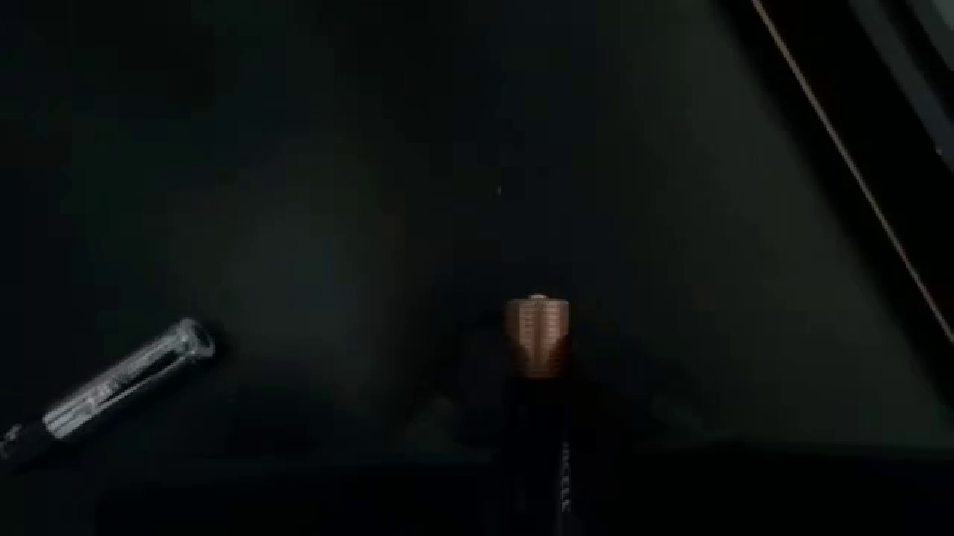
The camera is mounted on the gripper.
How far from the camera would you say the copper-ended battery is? 9.9 cm
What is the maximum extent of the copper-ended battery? 1.8 cm
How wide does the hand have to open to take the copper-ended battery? 1.2 cm
